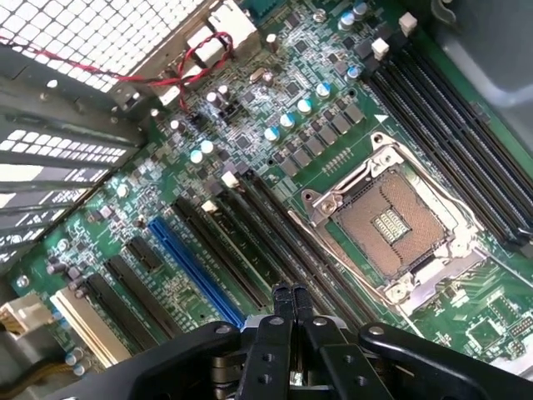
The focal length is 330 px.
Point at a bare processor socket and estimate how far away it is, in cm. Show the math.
Position in the image: (391, 226)
Edge pixels: (362, 190), (420, 262)
Apparent size = sqrt((420 - 362)^2 + (262 - 190)^2) = 92 px
Real size: about 5.8 cm
Distance = focal length * real size / apparent size = 330 * 5.8 / 92 = 20.8 cm
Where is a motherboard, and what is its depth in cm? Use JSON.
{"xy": [251, 150], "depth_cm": 21.3}
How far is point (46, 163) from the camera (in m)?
0.16
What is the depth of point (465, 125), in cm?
20.0
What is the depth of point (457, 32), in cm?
18.3
